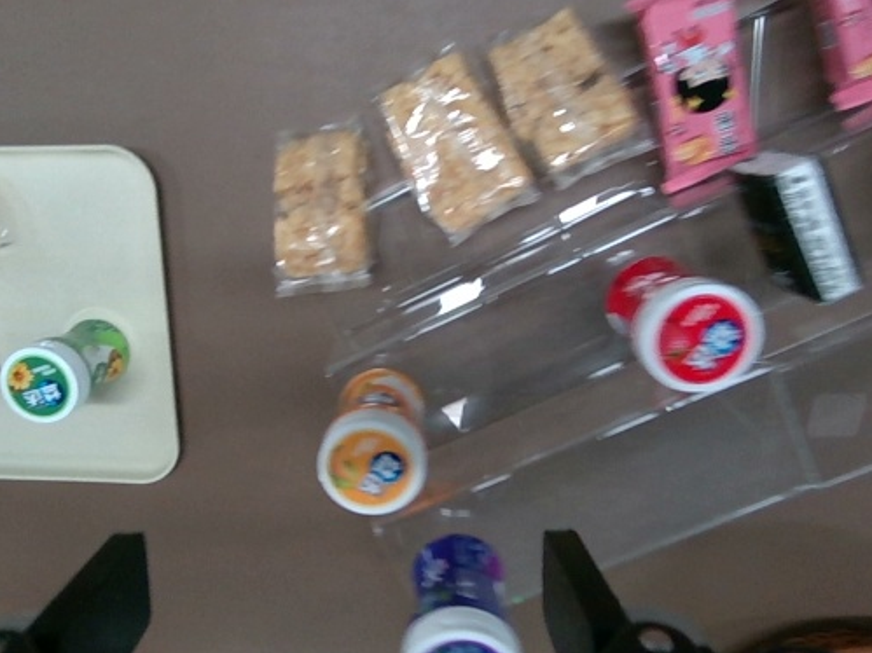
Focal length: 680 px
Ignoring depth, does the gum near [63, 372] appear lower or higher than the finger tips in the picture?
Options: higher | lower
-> higher
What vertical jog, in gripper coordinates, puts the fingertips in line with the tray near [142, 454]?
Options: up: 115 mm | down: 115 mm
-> down: 115 mm
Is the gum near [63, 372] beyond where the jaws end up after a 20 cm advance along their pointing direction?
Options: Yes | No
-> Yes
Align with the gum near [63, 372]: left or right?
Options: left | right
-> left
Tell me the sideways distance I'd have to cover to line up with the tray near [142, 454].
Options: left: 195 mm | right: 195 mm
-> left: 195 mm
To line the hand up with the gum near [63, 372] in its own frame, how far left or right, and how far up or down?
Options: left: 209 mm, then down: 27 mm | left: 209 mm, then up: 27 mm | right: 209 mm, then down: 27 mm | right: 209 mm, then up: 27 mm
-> left: 209 mm, then down: 27 mm
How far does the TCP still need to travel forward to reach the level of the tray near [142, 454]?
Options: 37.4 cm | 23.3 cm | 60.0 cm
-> 37.4 cm
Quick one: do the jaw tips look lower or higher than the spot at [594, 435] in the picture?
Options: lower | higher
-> lower
